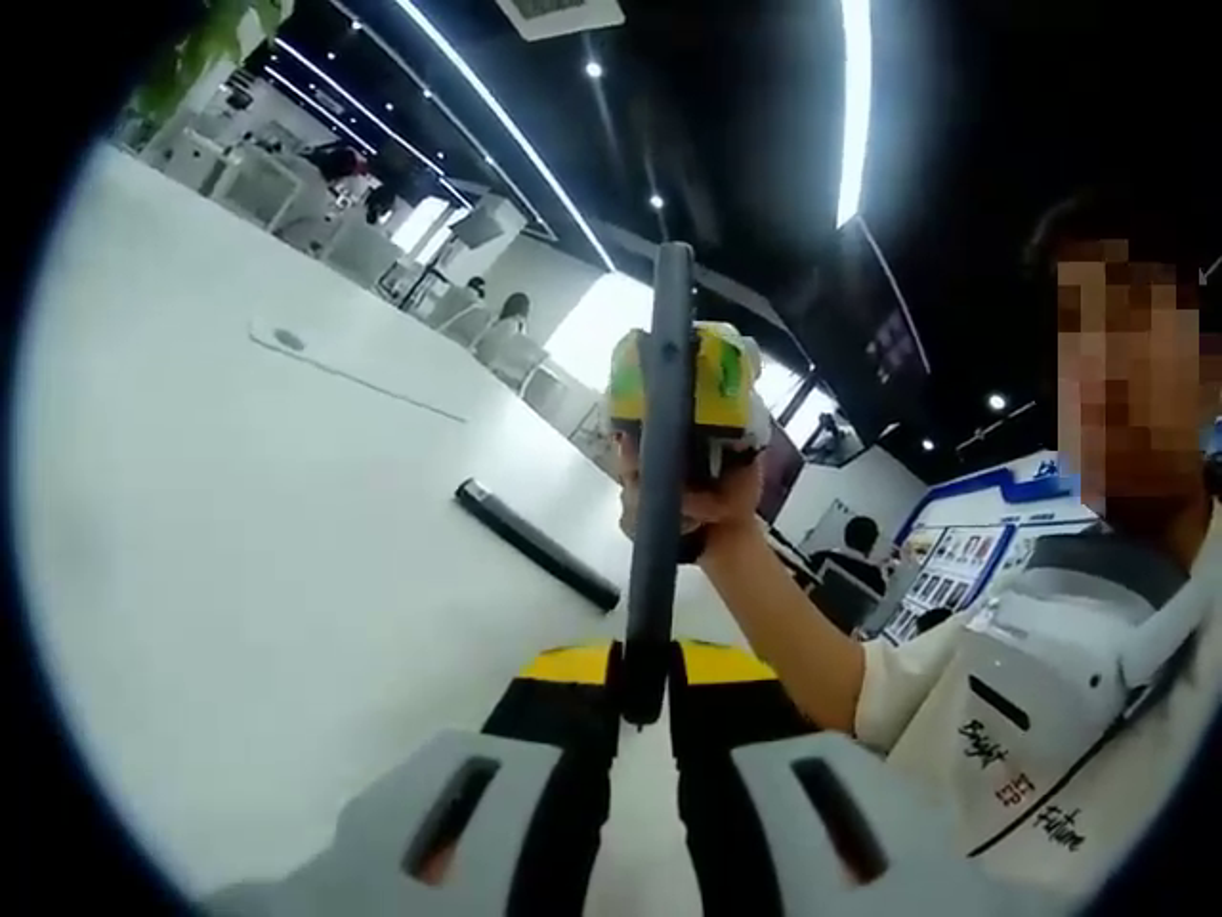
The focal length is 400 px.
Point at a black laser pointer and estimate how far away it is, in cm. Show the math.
Pixel: (537, 545)
Edges: (458, 486), (614, 604)
Size in pixels = √((614 - 458)² + (604 - 486)²) = 196 px
Actual size ≈ 14.7 cm
Depth = focal length × actual size / size in pixels = 400 × 14.7 / 196 = 30.0 cm
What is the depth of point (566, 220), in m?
5.07
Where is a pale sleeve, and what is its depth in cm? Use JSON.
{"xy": [911, 692], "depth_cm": 24.9}
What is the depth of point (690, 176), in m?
2.87
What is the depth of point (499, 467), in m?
0.42
